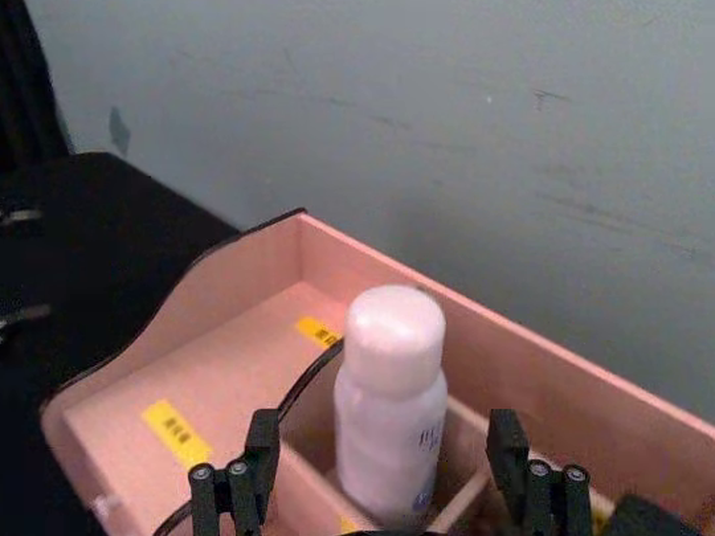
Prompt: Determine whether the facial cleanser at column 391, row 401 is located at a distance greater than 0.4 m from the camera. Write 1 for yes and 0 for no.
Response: 0

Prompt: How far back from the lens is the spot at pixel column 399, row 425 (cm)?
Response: 19 cm.

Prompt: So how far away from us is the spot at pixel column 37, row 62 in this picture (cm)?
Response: 81 cm.

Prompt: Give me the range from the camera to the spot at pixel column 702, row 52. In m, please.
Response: 0.23 m.

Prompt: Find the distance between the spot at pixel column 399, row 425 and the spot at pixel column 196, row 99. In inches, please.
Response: 19 in.

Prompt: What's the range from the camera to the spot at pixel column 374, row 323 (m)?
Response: 0.18 m.

